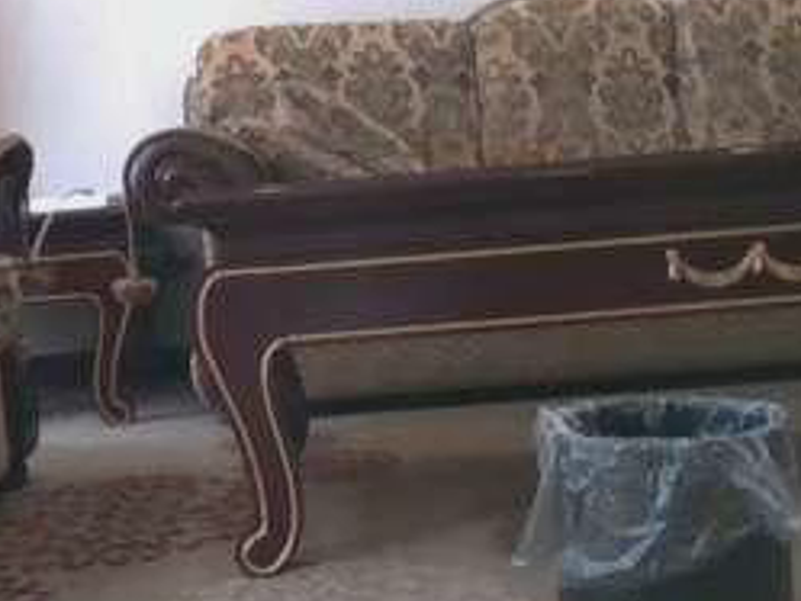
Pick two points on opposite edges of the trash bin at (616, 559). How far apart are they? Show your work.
True span ≈ 23.3 cm
Edges: (516, 559), (789, 559)
Apparent span = 789 - 516 = 273 px
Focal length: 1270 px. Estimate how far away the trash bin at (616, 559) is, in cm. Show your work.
Depth = focal length × true span / apparent span = 1270 × 23.3 / 273 = 108.4 cm
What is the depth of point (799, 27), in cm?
326.9
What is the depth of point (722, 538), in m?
1.062
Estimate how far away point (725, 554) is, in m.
1.064
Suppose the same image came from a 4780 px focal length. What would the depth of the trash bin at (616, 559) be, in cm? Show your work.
Depth = focal length × true span / apparent span = 4780 × 23.3 / 273 = 408.0 cm
